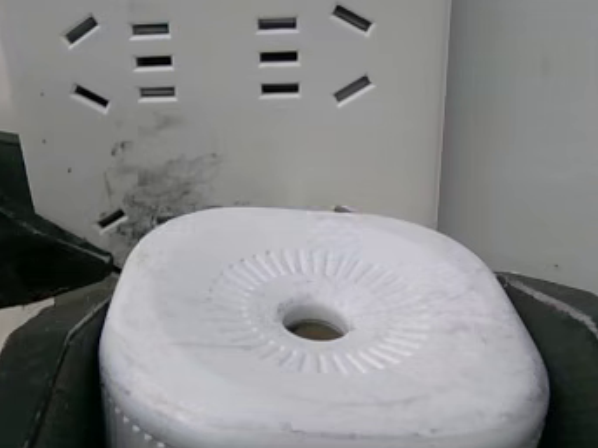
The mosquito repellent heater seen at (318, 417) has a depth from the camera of 6.9 centimetres.
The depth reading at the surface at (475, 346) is 8.2 centimetres.
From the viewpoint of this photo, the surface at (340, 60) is 11.7 centimetres away.
